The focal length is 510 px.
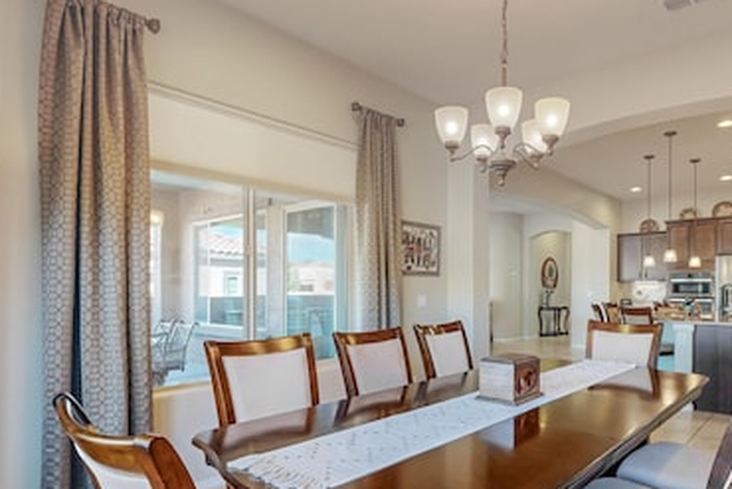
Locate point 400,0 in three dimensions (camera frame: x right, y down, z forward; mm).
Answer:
(251, -1477, 3278)

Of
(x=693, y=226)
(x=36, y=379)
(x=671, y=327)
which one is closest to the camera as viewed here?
(x=36, y=379)

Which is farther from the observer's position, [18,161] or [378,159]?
[378,159]

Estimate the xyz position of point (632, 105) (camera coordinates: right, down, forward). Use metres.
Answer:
(2.06, -1.06, 3.74)

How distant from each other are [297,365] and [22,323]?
133 cm

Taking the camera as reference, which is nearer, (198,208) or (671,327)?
(198,208)

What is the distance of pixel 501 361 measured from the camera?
2.09 metres

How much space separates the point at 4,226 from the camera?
8.69 feet

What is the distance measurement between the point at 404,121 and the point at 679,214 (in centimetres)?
695

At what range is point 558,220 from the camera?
1047 cm

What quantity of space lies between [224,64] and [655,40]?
2.92 meters

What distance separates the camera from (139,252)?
9.41 ft

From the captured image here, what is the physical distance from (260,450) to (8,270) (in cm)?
176

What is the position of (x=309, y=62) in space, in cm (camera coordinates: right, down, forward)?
(-36, -130, 396)

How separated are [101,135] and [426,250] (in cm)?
270

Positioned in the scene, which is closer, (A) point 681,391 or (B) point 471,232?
(A) point 681,391

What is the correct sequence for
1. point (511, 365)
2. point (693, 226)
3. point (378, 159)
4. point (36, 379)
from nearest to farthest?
1. point (511, 365)
2. point (36, 379)
3. point (378, 159)
4. point (693, 226)

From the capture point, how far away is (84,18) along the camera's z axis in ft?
9.33

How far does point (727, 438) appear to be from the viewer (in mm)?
1215

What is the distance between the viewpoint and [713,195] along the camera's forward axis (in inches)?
326

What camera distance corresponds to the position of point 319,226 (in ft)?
14.0

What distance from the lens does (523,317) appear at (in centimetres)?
1099

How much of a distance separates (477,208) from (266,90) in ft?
7.24
